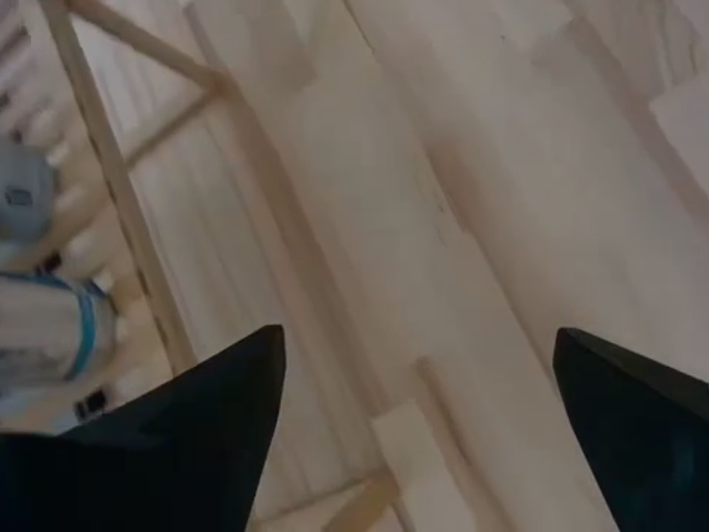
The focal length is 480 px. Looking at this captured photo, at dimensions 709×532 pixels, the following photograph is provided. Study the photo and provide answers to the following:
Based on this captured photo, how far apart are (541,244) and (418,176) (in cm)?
10.3

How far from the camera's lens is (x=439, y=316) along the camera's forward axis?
1.133ft

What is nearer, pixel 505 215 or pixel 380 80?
pixel 505 215

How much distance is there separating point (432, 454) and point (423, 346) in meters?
0.078

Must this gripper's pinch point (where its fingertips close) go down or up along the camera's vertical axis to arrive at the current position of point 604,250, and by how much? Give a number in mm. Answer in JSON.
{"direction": "up", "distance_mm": 30}

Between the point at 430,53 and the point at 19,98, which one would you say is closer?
the point at 19,98

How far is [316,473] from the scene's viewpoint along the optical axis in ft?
1.239

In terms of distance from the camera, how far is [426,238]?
1.160 ft

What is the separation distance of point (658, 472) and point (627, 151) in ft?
0.938

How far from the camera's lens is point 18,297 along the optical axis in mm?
207

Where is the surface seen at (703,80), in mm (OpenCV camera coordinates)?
(221, -117, 285)

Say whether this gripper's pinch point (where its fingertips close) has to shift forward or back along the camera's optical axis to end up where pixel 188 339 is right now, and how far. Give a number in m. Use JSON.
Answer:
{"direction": "forward", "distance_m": 0.138}

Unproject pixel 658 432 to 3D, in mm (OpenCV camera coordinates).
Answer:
(47, 26, 71)

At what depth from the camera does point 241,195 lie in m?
0.426

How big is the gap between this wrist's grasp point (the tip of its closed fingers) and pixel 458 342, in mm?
239

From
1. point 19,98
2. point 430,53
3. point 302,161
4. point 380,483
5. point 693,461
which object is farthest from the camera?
point 302,161

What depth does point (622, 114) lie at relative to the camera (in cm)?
30.3

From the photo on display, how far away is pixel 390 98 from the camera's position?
373 mm

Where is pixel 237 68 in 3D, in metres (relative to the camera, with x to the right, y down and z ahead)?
(-0.104, -0.177, 0.438)

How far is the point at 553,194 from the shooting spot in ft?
1.045

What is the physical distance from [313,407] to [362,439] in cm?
4.7

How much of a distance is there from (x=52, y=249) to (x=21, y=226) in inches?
0.76

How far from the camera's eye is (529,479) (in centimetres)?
31.1

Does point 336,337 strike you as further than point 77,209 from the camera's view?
Yes

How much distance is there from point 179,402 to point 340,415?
1.050 ft

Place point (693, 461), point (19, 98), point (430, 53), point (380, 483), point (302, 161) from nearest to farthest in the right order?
point (693, 461) → point (19, 98) → point (380, 483) → point (430, 53) → point (302, 161)

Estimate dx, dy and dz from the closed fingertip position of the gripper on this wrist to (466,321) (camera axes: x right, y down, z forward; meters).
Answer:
(0.062, 0.019, 0.229)
